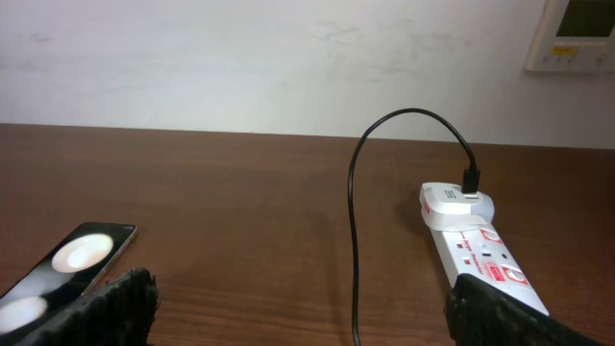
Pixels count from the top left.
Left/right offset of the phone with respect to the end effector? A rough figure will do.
24 centimeters left
